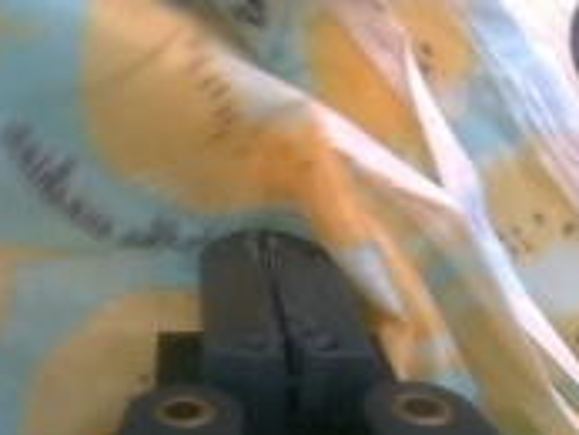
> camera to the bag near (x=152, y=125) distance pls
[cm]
9.2 centimeters
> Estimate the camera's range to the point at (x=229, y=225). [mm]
102 millimeters
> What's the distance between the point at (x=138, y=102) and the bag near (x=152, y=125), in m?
0.003 meters
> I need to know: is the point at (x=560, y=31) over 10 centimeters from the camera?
yes
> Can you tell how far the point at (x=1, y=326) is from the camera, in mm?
90 millimeters
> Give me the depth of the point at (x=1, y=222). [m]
0.090 meters
